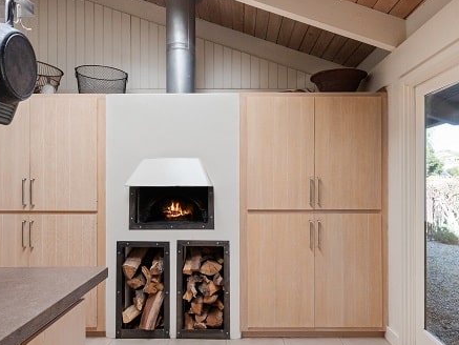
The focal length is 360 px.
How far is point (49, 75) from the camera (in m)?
3.19
